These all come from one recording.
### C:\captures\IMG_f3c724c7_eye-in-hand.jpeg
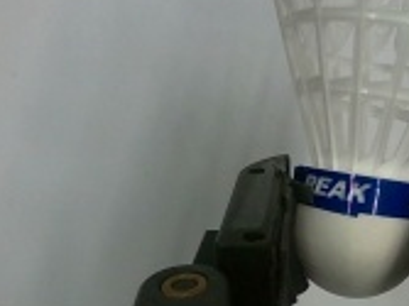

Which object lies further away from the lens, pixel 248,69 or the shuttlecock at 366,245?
I'd go with pixel 248,69.
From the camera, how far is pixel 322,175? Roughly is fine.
81 mm.
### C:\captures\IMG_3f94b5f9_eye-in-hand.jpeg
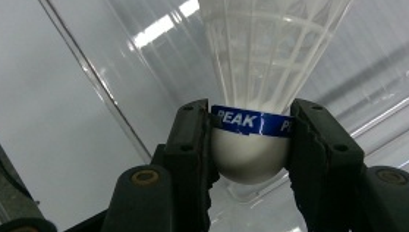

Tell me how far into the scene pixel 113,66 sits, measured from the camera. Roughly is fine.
About 188 mm.
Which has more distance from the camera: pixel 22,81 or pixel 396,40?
Looks like pixel 22,81.
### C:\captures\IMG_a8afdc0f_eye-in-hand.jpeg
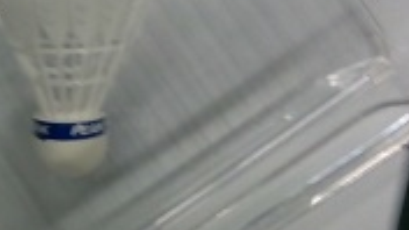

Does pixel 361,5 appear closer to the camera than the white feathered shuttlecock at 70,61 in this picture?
no
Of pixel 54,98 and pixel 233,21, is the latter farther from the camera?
yes
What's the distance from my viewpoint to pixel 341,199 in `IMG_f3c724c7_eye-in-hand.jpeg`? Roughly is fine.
Estimated at 78 mm.
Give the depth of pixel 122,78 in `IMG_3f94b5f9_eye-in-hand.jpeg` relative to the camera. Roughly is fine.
Approximately 187 mm.
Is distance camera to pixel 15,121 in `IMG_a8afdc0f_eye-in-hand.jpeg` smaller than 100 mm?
no
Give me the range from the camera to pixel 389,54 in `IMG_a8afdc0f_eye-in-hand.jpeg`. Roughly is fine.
I'd say 216 mm.
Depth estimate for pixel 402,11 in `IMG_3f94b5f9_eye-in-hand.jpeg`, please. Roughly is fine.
About 163 mm.
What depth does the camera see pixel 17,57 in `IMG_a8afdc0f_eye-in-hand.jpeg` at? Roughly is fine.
About 181 mm.
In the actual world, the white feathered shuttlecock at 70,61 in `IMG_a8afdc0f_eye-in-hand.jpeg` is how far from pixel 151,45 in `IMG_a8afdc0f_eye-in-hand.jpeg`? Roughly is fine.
Around 39 mm, point to point.
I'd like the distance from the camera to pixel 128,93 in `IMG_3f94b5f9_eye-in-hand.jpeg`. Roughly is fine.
Looks like 187 mm.
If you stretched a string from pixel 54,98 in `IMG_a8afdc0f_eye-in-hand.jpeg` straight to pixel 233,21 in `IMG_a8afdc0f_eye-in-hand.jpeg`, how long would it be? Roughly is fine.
Just about 78 mm.
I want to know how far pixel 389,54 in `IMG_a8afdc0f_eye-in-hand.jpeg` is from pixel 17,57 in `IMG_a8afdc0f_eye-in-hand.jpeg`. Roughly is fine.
Around 145 mm.
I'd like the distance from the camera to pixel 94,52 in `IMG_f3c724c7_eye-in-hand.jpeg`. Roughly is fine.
Maybe 225 mm.
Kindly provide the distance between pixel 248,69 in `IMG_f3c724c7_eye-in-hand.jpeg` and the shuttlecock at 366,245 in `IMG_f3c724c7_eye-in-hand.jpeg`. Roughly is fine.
~143 mm
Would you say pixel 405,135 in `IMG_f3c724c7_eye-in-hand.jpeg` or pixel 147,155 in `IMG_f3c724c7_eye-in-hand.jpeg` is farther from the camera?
Pixel 147,155 in `IMG_f3c724c7_eye-in-hand.jpeg` is further away.
